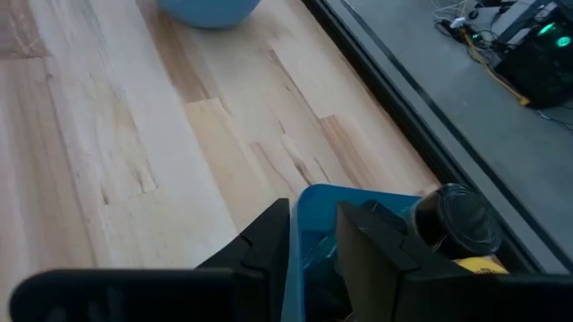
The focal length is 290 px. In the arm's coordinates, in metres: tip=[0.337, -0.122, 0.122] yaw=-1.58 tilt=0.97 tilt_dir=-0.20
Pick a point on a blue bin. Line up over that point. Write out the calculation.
Blue bin: at (313, 217)
Where the gripper would land: (252, 284)
Offset right in the image ≈ 0.033 m
Offset up in the image ≈ 0.036 m
Image right, in the arm's axes = (cos(yaw), sin(yaw)) = (cos(-1.58), sin(-1.58)) = (-0.009, -1.000)
Image up, in the arm's axes = (-sin(yaw), cos(yaw)) = (1.000, -0.009)
Move = offset right · image right + offset up · image up = 0.033 · (-0.009, -1.000) + 0.036 · (1.000, -0.009) = (0.036, -0.033) m
Target = tip + move = (0.337, -0.122) + (0.036, -0.033) = (0.373, -0.155) m
Length of the move = √(0.036² + (-0.033)²) = 0.049 m
Lined up before the move (within 0.02 m)? 0.049 ≥ 0.02, so no
